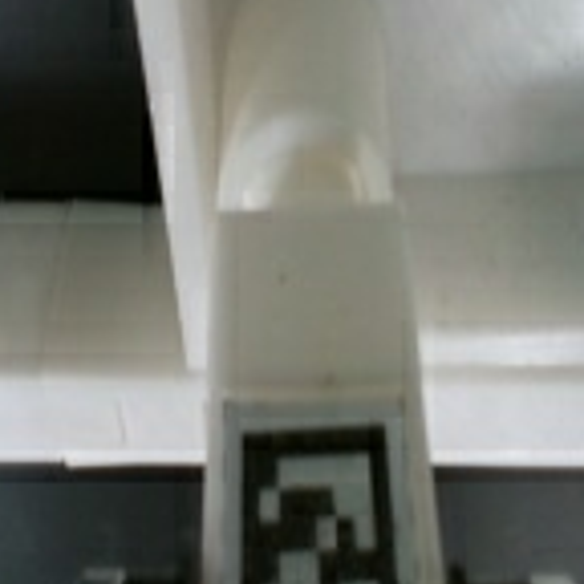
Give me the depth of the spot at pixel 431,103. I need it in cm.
14.3 cm

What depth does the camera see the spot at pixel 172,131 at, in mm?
108 mm

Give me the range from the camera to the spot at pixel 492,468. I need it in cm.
21.9 cm

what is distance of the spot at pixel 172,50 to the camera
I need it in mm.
101 mm

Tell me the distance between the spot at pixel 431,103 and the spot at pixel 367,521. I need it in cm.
8.2 cm

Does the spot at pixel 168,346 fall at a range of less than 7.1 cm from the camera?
no

